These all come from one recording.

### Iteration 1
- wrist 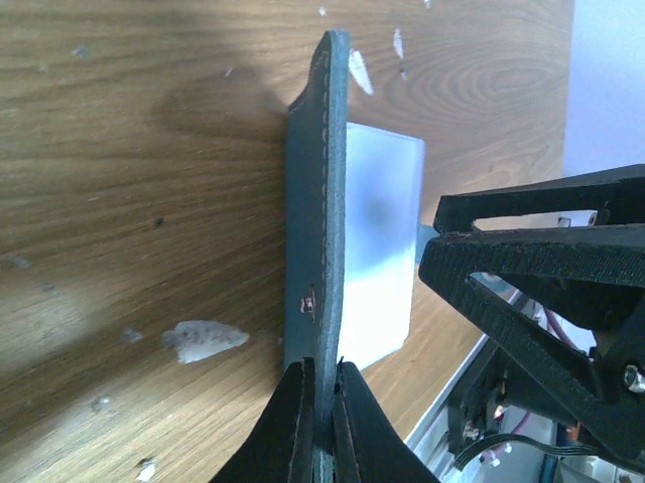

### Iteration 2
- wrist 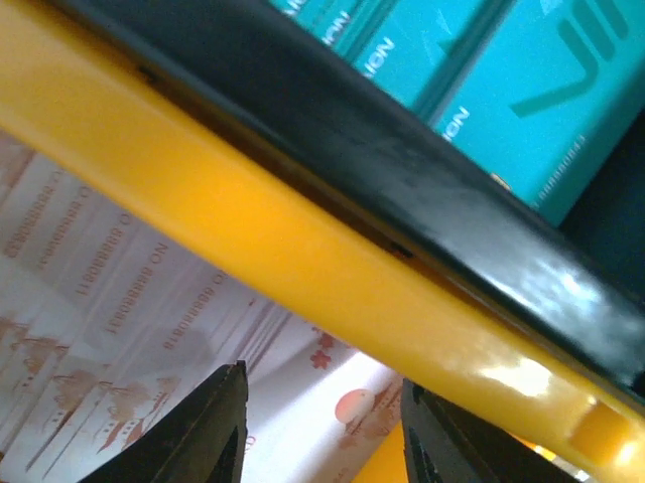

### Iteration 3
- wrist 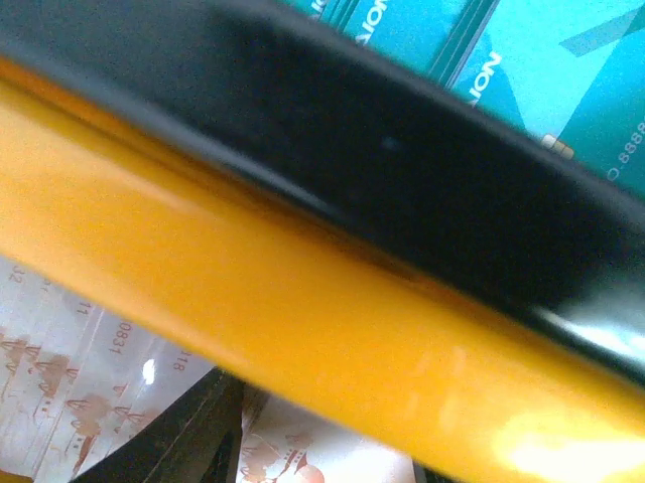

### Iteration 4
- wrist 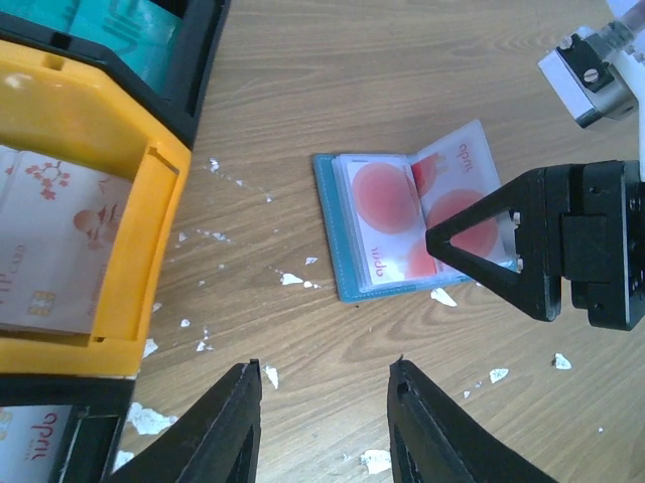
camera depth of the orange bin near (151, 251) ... 7.6 inches
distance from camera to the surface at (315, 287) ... 10.1 inches
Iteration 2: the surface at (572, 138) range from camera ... 4.0 inches
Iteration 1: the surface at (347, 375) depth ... 3.2 inches
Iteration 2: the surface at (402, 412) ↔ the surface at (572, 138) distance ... 3.3 inches
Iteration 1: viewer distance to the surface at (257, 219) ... 5.1 inches
